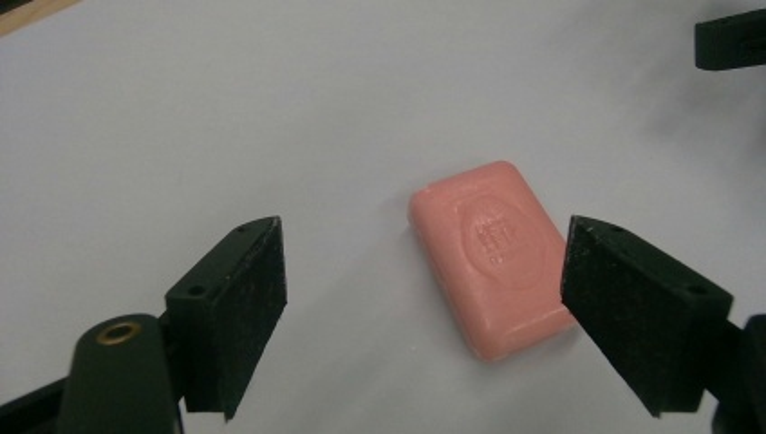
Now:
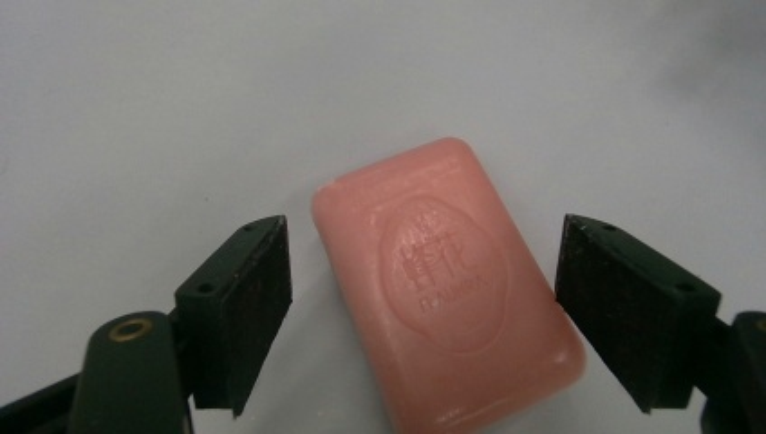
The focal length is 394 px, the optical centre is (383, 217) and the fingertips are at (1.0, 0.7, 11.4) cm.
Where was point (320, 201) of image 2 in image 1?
[418, 198]
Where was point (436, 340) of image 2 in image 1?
[501, 283]
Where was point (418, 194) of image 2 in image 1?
[484, 194]
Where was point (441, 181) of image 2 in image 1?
[498, 187]
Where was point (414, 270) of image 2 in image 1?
[485, 240]
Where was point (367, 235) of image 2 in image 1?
[453, 219]
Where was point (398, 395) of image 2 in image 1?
[478, 315]
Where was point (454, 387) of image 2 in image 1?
[515, 310]
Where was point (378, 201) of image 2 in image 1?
[458, 198]
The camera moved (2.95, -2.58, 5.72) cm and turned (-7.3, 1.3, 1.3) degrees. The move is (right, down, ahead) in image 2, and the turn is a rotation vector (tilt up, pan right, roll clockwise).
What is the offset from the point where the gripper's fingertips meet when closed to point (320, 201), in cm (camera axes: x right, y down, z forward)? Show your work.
Match in image 1: (418, 198)
Lens distortion: small
With the camera's turn undone = (418, 198) rotated by (7.3, -1.3, -1.3) degrees = (408, 146)
Disparity in x = 408 − 320 = 88 px
Pixels from centre = 408 − 383 = 25 px
Depth = (focal length × move right − pixels from centre × move ahead) ÷ disparity = (394 × 2.95 − 25 × 5.72) ÷ 88 = (1162.3 − 143) ÷ 88 = 1019.3 ÷ 88 = 11.6 cm
Right of the camera = (x − centre x) × depth ÷ focal length = (320 − 383) × 11.6 ÷ 394 = -1.9 cm
Down from the camera = (y − centre y) × depth ÷ focal length = (201 − 217) × 11.6 ÷ 394 = -0.5 cm
From the fingertips = (right, down, depth) − fingertips = (-1.9, -0.5, 11.6) − (1.0, 0.7, 11.4) = (-2.9, -1.2, 0.2) cm
Would closing now pinch that exact spot? maybe
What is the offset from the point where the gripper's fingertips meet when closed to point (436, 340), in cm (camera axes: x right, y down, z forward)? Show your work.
Match in image 1: (501, 283)
Lens distortion: small
With the camera's turn undone = (501, 283) rotated by (7.3, -1.3, -1.3) degrees = (491, 229)
Disparity in y = 229 − 340 = -111 px
Pixels from centre = 229 − 217 = 12 px
Depth = (focal length × move down − pixels from centre × move ahead) ÷ disparity = (394 × (-2.58) − 12 × 5.72) ÷ (-111) = (-1016.52 − 68.64) ÷ (-111) = -1085.16 ÷ (-111) = 9.8 cm
Right of the camera = (x − centre x) × depth ÷ focal length = (436 − 383) × 9.8 ÷ 394 = 1.3 cm
Down from the camera = (y − centre y) × depth ÷ focal length = (340 − 217) × 9.8 ÷ 394 = 3.1 cm
From the fingertips = (right, down, depth) − fingertips = (1.3, 3.1, 9.8) − (1.0, 0.7, 11.4) = (0.3, 2.4, -1.6) cm
Would closing now pinch that exact spot? maybe
